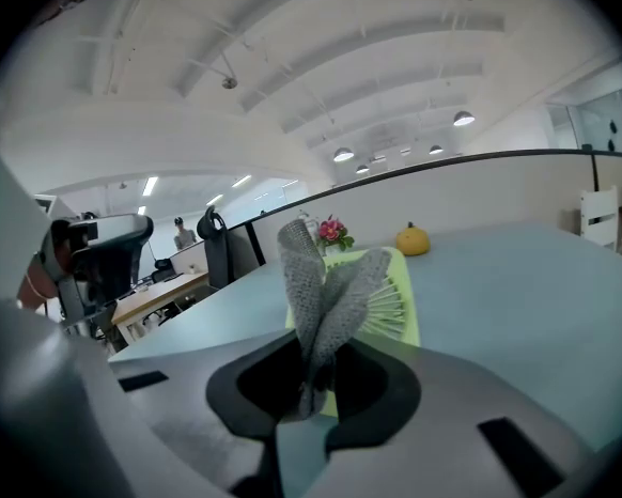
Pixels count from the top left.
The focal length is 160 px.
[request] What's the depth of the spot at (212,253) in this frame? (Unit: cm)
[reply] 94.3 cm
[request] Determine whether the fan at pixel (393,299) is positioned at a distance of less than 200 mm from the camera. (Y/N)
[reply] Y
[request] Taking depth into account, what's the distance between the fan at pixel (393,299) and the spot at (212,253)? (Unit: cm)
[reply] 107.5 cm
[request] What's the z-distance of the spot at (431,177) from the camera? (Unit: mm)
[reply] 429 mm
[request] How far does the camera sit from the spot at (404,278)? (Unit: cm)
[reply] 13.5 cm
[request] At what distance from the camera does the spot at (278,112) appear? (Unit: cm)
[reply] 309.4 cm
